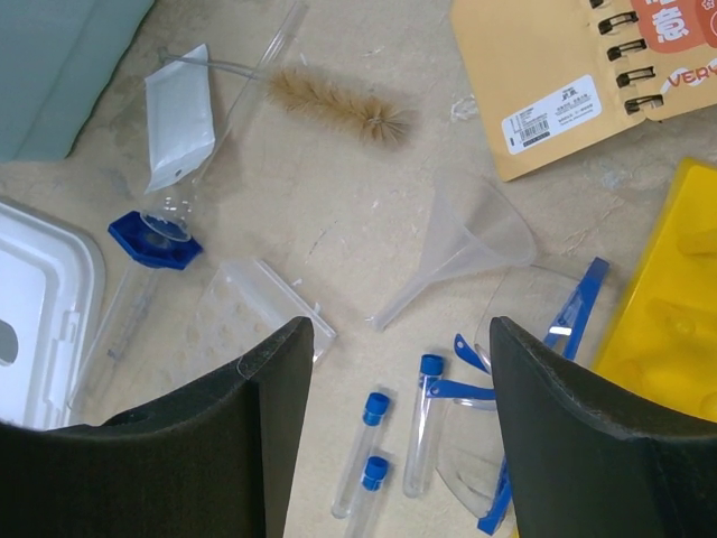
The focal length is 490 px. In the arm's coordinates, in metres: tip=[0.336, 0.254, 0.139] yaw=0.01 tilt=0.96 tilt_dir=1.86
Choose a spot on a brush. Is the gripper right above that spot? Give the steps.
Brush: at (362, 114)
Where the gripper would land: (488, 307)
Offset right in the picture: about -0.072 m
Offset up in the picture: about 0.114 m
Picture right, in the arm's axes = (cos(yaw), sin(yaw)) = (cos(0.01), sin(0.01)) = (1.000, 0.010)
Picture up, in the arm's axes = (-sin(yaw), cos(yaw)) = (-0.010, 1.000)
Move = offset right * picture right + offset up * picture up = -0.072 * (1.000, 0.010) + 0.114 * (-0.010, 1.000) = (-0.073, 0.113) m
Goal = tip + move = (0.336, 0.254) + (-0.073, 0.113) = (0.263, 0.367) m
Length of the move = sqrt((-0.073)^2 + 0.113^2) = 0.135 m
Lined up (within 0.02 m)? 0.135 >= 0.02, so no
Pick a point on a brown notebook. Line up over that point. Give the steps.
Brown notebook: at (586, 66)
Where the gripper would land: (488, 307)
Offset right in the picture: about 0.053 m
Offset up in the picture: about 0.113 m
Picture right, in the arm's axes = (cos(yaw), sin(yaw)) = (cos(0.01), sin(0.01)) = (1.000, 0.010)
Picture up, in the arm's axes = (-sin(yaw), cos(yaw)) = (-0.010, 1.000)
Move = offset right * picture right + offset up * picture up = 0.053 * (1.000, 0.010) + 0.113 * (-0.010, 1.000) = (0.052, 0.114) m
Goal = tip + move = (0.336, 0.254) + (0.052, 0.114) = (0.388, 0.368) m
Length of the move = sqrt(0.052^2 + 0.114^2) = 0.125 m
Lined up before the move (within 0.02 m)? 0.125 >= 0.02, so no
